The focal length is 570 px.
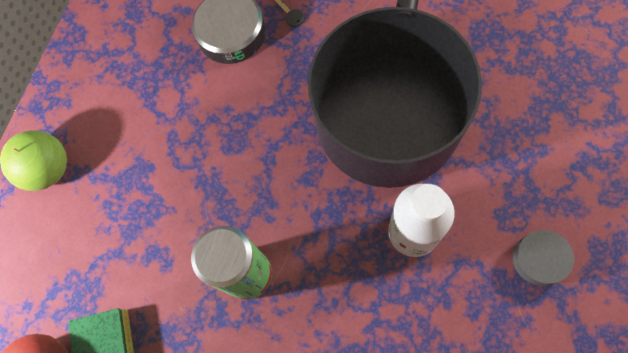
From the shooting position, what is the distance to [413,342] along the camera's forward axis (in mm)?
582

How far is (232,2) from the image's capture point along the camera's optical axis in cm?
67.1

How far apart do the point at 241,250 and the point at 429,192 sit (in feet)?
0.549

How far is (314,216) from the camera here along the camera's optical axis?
24.64 inches

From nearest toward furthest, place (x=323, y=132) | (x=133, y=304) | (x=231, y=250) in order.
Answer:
(x=231, y=250)
(x=323, y=132)
(x=133, y=304)

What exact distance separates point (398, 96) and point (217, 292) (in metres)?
0.298

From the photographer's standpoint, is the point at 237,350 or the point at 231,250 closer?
the point at 231,250

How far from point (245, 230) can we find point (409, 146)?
0.669 ft

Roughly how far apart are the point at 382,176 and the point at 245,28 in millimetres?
239

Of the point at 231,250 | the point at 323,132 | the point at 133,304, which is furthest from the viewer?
the point at 133,304

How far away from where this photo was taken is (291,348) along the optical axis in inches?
23.13

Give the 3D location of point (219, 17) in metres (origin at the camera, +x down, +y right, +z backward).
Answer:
(-0.188, -0.112, -0.667)

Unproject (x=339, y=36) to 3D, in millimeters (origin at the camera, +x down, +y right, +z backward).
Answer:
(-148, 27, -600)

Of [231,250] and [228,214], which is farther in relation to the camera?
[228,214]

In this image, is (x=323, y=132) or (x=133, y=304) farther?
(x=133, y=304)

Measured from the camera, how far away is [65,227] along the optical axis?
64.1 centimetres

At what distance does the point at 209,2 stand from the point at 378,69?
21.6 cm

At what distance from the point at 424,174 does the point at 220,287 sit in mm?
249

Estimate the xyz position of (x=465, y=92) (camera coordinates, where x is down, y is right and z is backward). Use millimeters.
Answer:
(-89, 161, -610)

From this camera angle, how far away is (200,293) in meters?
0.610

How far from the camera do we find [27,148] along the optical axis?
60.5 cm

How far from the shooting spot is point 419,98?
0.653m

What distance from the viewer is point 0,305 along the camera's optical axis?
2.035ft
